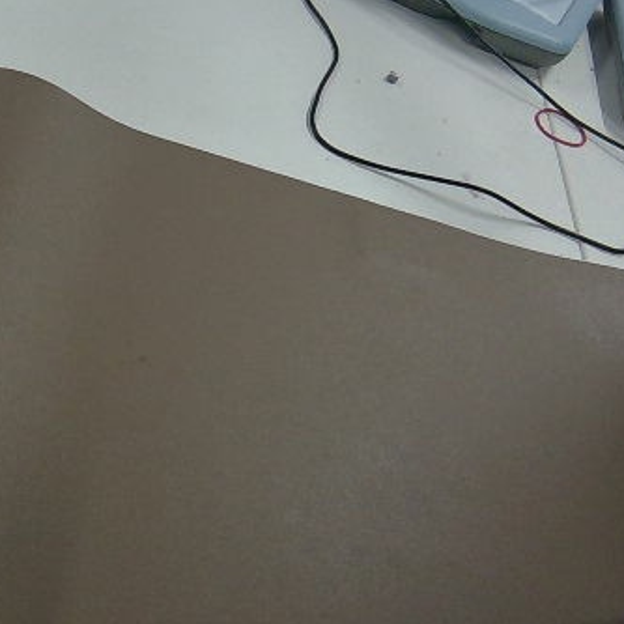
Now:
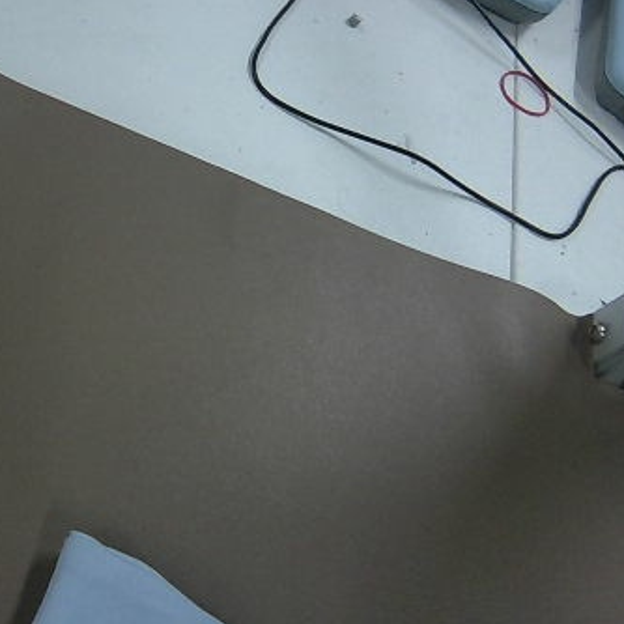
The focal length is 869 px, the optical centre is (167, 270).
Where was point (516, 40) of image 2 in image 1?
[540, 82]
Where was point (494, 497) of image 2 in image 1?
out of view
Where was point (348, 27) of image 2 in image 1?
[388, 83]
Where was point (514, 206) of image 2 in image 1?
[577, 227]
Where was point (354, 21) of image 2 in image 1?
[392, 78]
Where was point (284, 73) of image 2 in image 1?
[342, 129]
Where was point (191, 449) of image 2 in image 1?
[378, 441]
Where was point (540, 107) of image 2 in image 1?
[577, 138]
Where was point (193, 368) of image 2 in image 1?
[361, 368]
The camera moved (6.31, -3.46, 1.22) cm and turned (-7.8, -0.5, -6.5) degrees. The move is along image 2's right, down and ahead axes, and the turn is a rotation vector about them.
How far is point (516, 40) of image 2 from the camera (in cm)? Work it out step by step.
Match in image 1: (540, 82)
Lens distortion: small
Corrected for the turn = (540, 82) rotated by (7.8, 0.5, 6.5) degrees = (589, -1)
Disparity in x = 589 − 516 = 73 px
Pixels from centre = 589 − 167 = 422 px
Depth = (focal length × move right − pixels from centre × move ahead) ÷ disparity = (869 × 6.31 − 422 × 1.22) ÷ 73 = (5483.39 − 514.84) ÷ 73 = 4968.55 ÷ 73 = 68.1 cm
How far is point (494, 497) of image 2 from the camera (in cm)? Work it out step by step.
Match in image 1: out of view, so can't triangulate
Depth ≈ 32.5 cm
